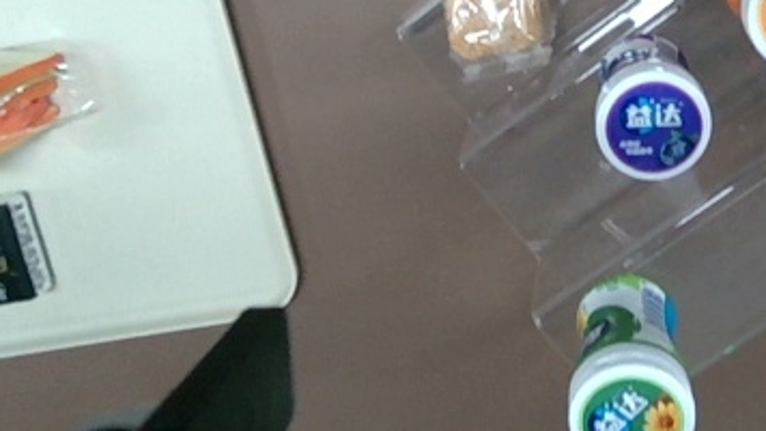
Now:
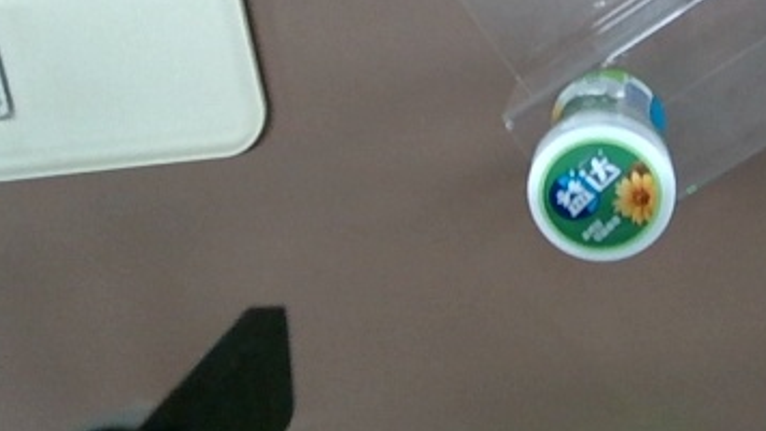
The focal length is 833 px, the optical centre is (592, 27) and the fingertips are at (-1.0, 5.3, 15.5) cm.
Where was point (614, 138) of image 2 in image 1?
[641, 376]
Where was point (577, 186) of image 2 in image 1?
[612, 416]
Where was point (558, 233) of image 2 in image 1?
out of view
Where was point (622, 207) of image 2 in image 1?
out of view
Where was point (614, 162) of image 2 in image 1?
[642, 394]
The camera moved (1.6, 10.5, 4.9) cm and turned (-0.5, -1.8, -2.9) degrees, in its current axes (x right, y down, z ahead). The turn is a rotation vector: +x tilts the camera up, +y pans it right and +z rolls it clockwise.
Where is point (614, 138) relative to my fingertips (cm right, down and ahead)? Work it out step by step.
Match in image 1: (641, 376)
Lens distortion: small
Without the rotation = (641, 376) rotated by (0.5, 1.8, 2.9) degrees = (650, 371)
Disparity in y = 371 − 138 = 233 px
Pixels from centre = 371 − 27 = 344 px
Depth = (focal length × move down − pixels from centre × move ahead) / disparity = (833 × 10.5 − 344 × 4.9) / 233 = (8746.5 − 1685.6) / 233 = 7060.9 / 233 = 30.3 cm
Right of the camera = (x − centre x) × depth / focal length = (614 − 592) × 30.3 / 833 = 0.8 cm
Down from the camera = (y − centre y) × depth / focal length = (138 − 27) × 30.3 / 833 = 4.0 cm
From the fingertips = (right, down, depth) − fingertips = (0.8, 4.0, 30.3) − (-1.0, 5.3, 15.5) = (1.8, -1.3, 14.8) cm
Between the fingers? no
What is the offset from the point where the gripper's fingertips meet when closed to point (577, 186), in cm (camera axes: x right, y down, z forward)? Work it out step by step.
Match in image 1: (612, 416)
Lens distortion: small
Without the rotation = (612, 416) rotated by (0.5, 1.8, 2.9) degrees = (619, 409)
Disparity in y = 409 − 186 = 223 px
Pixels from centre = 409 − 27 = 382 px
Depth = (focal length × move down − pixels from centre × move ahead) / disparity = (833 × 10.5 − 382 × 4.9) / 223 = (8746.5 − 1871.8) / 223 = 6874.7 / 223 = 30.8 cm
Right of the camera = (x − centre x) × depth / focal length = (577 − 592) × 30.8 / 833 = -0.6 cm
Down from the camera = (y − centre y) × depth / focal length = (186 − 27) × 30.8 / 833 = 5.9 cm
From the fingertips = (right, down, depth) − fingertips = (-0.6, 5.9, 30.8) − (-1.0, 5.3, 15.5) = (0.4, 0.6, 15.3) cm
Between the fingers? no
